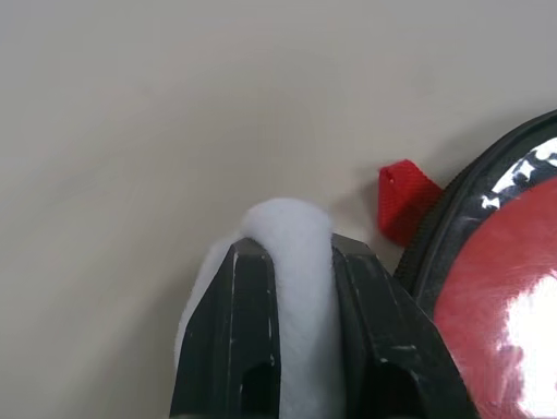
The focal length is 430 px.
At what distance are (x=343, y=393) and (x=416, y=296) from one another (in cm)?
5.2

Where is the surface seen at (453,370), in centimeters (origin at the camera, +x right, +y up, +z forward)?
(2.5, -2.3, 6.1)

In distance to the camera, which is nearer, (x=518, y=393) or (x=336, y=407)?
(x=336, y=407)

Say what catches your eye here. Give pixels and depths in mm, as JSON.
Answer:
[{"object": "table tennis paddle", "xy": [531, 319], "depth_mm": 121}, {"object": "case", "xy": [422, 247], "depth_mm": 120}]

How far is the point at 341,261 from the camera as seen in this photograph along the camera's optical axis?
7.7cm

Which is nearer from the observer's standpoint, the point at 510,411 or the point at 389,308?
the point at 389,308

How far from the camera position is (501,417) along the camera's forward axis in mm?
111

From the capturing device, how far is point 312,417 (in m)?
0.067

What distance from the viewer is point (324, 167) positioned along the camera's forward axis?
0.144 metres

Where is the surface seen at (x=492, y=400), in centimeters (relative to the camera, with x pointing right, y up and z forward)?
(5.5, -5.0, 11.2)

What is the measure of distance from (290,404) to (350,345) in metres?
0.014

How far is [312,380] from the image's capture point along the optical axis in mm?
69

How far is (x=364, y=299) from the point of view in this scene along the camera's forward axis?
0.068 metres

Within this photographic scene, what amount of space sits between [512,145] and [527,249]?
3.1 cm

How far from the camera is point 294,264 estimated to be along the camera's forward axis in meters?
0.077

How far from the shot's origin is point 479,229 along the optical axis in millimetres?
127

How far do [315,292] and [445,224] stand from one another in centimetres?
6.2

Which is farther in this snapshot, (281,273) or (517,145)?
(517,145)
